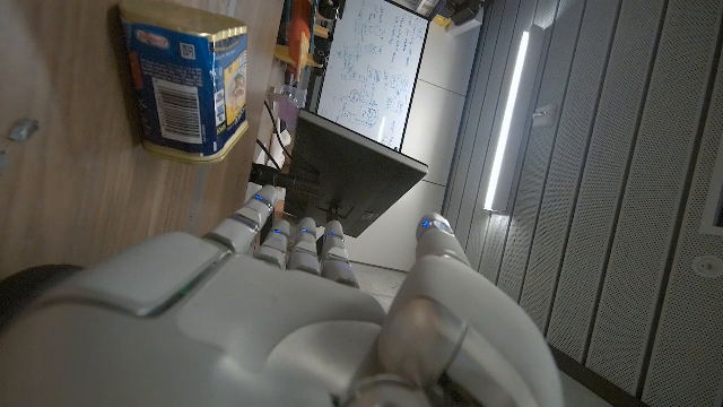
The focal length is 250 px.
how much behind pixel 299,40 is pixel 394,262
Measure in m.
Answer:
1.89
how much behind pixel 554,118 is pixel 334,62
Measure in m.
Answer:
0.42
how much behind pixel 225,199 is pixel 382,258
Measure in m.
Answer:
2.09
Given 1 m, is pixel 521,25 nearer the camera than that? Write 1 for yes and 0 for no.
Answer:
0
Tell me the distance between pixel 299,40 and pixel 334,62. Measure in m.
Answer:
1.56
Measure the straight-line distance from pixel 382,258 to pixel 554,118. Measure in m.
Answer:
1.68
